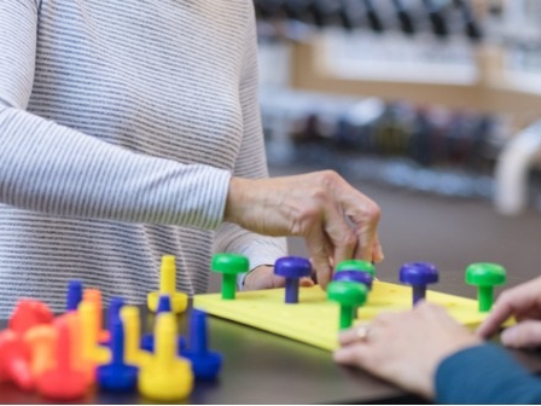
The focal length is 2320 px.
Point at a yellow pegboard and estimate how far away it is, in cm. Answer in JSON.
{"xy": [323, 311], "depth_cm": 196.5}
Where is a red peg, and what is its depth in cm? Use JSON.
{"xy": [64, 365], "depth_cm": 166.7}
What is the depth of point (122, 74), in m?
2.196
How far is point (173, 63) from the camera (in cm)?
225.2
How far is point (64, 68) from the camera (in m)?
2.165
